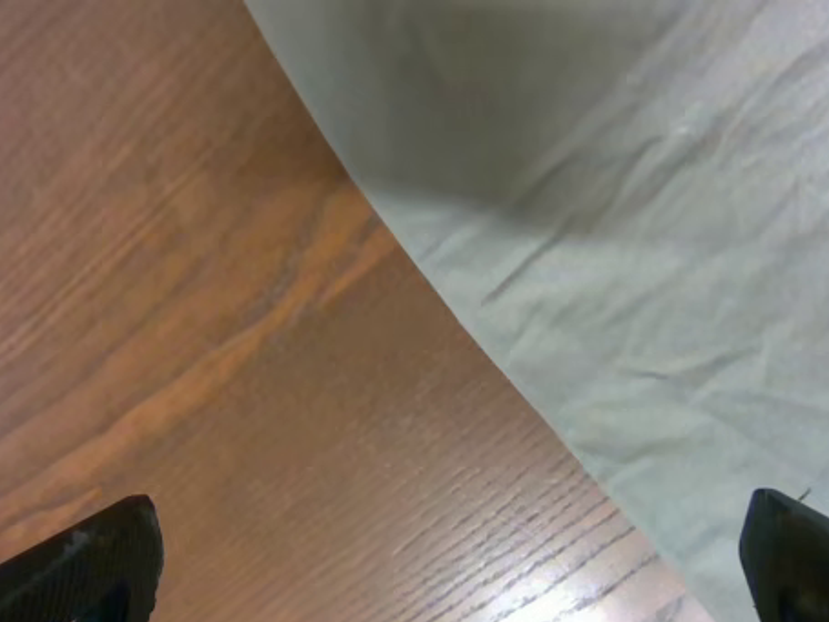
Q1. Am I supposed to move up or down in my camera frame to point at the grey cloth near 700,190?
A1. Up

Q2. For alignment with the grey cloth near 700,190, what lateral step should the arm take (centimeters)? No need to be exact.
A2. Right 9 cm

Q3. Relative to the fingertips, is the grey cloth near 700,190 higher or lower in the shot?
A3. Higher

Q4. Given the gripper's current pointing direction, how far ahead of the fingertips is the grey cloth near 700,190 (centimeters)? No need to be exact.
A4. Roughly 14 cm

